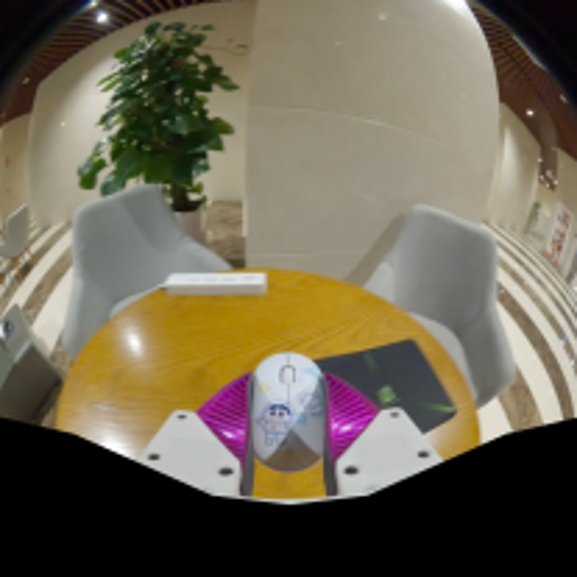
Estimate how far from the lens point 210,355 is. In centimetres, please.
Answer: 41.0 cm
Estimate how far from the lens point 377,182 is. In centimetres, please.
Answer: 90.0 cm
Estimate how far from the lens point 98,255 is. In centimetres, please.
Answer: 81.0 cm
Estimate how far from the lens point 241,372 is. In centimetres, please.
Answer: 38.9 cm
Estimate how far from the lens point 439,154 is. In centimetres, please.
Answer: 83.4 cm
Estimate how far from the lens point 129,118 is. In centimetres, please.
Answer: 90.3 cm
